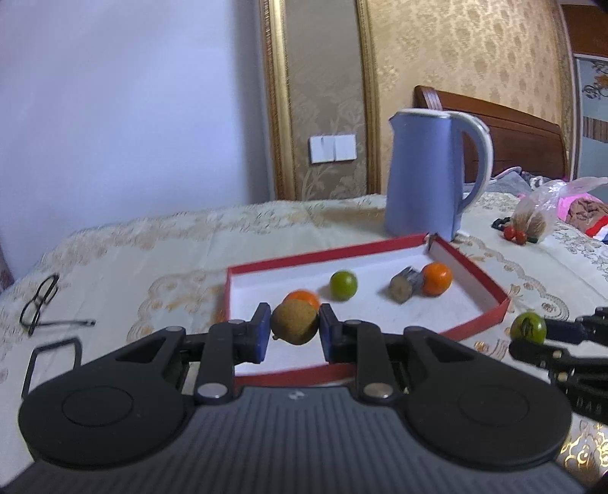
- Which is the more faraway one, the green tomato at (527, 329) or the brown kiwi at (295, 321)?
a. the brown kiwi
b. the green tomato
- b. the green tomato
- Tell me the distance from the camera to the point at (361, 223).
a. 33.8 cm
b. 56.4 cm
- b. 56.4 cm
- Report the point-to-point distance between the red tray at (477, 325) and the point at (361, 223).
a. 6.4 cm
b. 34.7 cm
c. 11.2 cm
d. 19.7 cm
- b. 34.7 cm
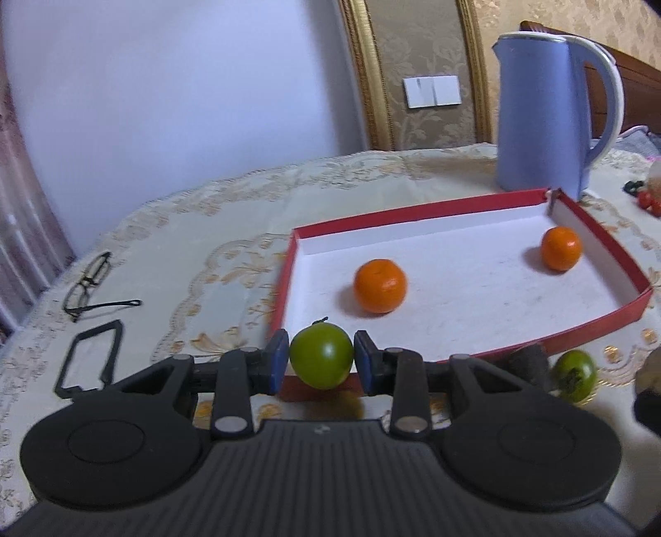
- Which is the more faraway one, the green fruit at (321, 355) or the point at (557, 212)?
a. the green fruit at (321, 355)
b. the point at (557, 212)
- b. the point at (557, 212)
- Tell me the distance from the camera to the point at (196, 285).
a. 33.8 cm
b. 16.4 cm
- a. 33.8 cm
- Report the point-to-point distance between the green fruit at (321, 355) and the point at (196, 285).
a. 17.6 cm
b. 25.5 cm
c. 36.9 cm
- b. 25.5 cm
